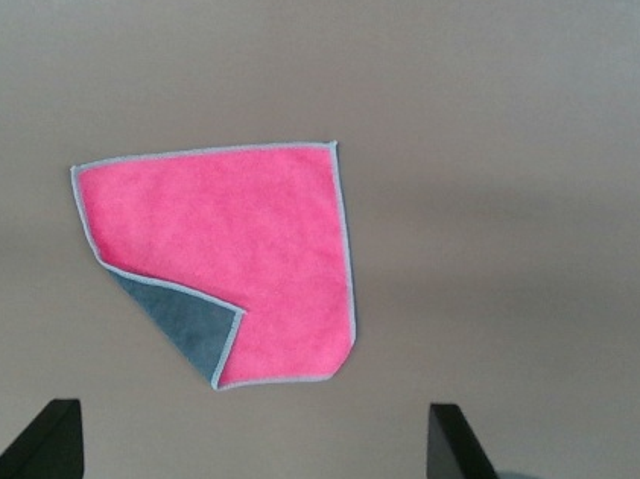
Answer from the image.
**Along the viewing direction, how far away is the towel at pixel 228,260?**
21.8in

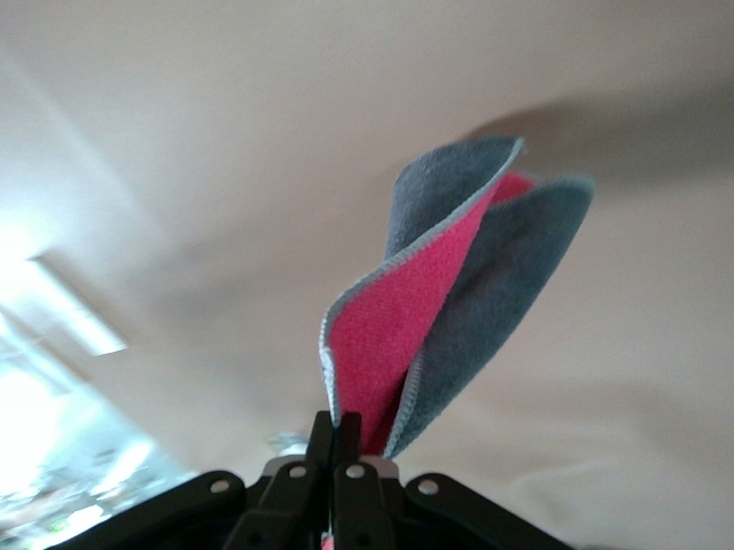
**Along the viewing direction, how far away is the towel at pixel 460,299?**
9.4in

